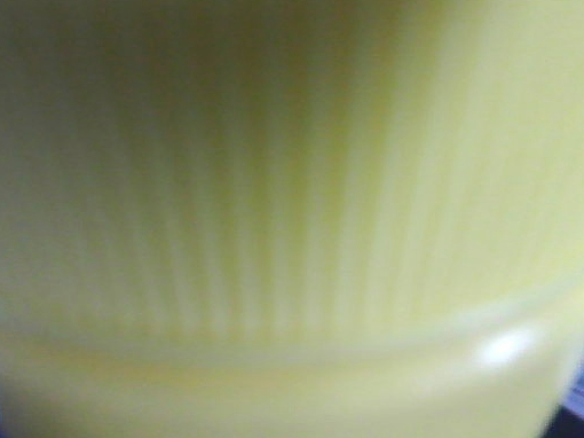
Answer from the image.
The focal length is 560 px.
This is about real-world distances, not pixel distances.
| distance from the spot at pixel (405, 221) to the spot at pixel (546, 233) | 3 cm |
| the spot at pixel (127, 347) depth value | 7 cm |
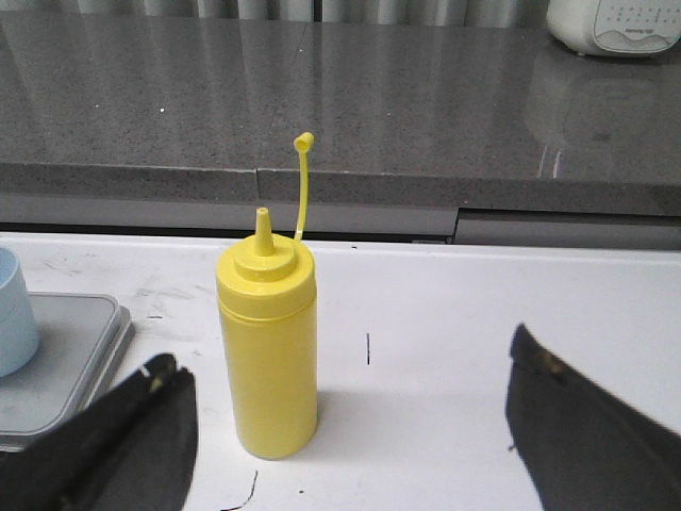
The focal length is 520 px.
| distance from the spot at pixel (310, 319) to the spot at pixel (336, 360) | 16 cm |
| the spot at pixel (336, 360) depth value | 47 cm |
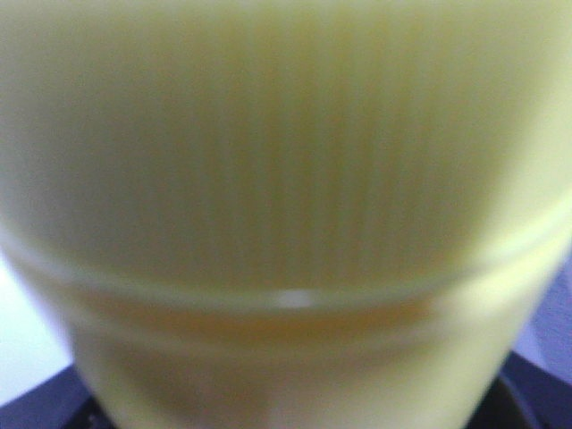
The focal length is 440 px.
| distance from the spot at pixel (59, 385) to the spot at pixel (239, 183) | 8 cm |
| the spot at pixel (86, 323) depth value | 11 cm |
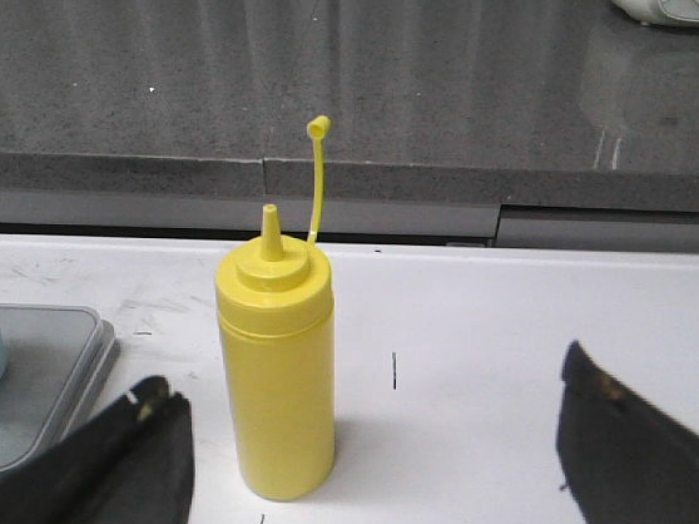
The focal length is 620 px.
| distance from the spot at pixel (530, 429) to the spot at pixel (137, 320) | 32 cm |
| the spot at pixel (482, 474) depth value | 41 cm |
